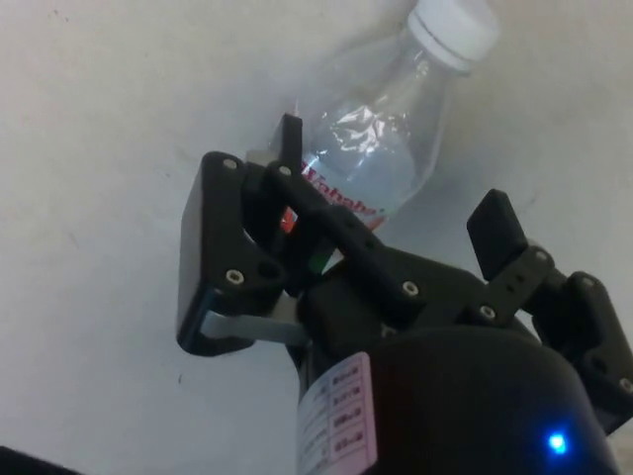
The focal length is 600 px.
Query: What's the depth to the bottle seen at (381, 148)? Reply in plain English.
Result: In this image, the depth of the bottle seen at (381, 148) is roughly 24 cm.
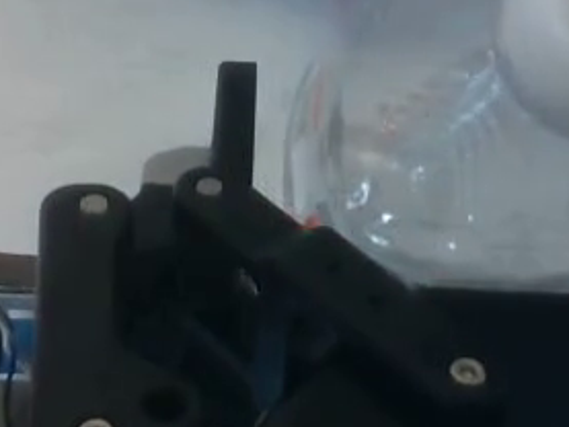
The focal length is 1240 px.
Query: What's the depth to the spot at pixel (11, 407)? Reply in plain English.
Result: In this image, the depth of the spot at pixel (11, 407) is roughly 157 cm.
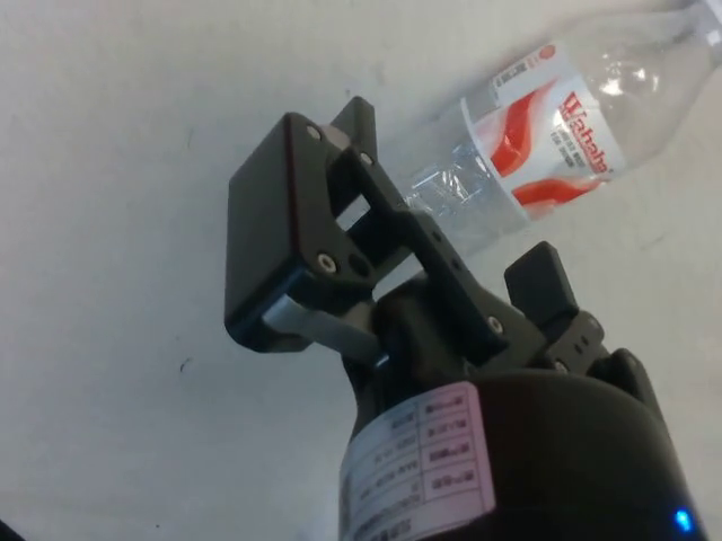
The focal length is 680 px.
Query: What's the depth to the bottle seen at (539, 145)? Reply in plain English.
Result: In this image, the depth of the bottle seen at (539, 145) is roughly 28 cm.
